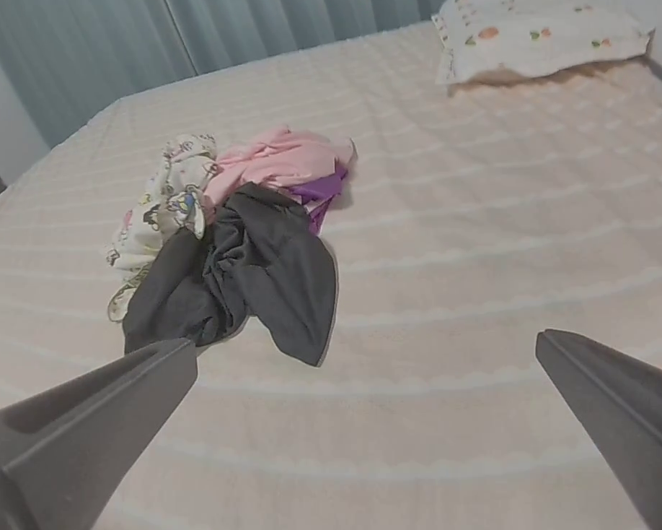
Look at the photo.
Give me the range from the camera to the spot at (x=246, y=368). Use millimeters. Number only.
422
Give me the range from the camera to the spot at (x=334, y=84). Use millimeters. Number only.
900
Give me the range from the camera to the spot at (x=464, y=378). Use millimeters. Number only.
338
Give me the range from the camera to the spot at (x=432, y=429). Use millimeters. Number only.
319
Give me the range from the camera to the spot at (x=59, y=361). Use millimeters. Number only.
506
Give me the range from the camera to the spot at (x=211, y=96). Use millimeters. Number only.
1151
